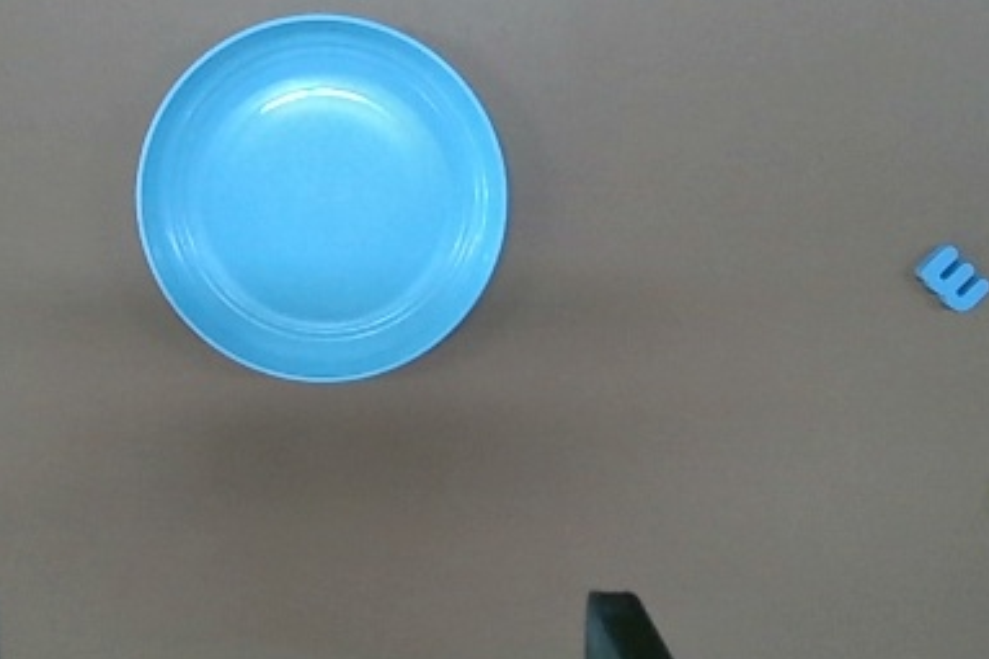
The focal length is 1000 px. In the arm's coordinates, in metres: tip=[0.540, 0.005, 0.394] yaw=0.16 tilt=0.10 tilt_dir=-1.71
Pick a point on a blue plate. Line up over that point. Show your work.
Blue plate: at (324, 187)
Where the gripper would land: (358, 217)
Gap right in the picture ≈ -0.019 m
Gap up in the picture ≈ 0.017 m
Picture right, in the arm's axes = (cos(yaw), sin(yaw)) = (cos(0.16), sin(0.16)) = (0.987, 0.159)
Picture up, in the arm's axes = (-sin(yaw), cos(yaw)) = (-0.159, 0.987)
Move = gap right × picture right + gap up × picture up = -0.019 × (0.987, 0.159) + 0.017 × (-0.159, 0.987) = (-0.021, 0.014) m
Target = tip + move = (0.540, 0.005) + (-0.021, 0.014) = (0.519, 0.019) m
Length of the move = √((-0.021)² + 0.014²) = 0.025 m
Already lined up (within 0.02 m)? 0.025 ≥ 0.02, so no
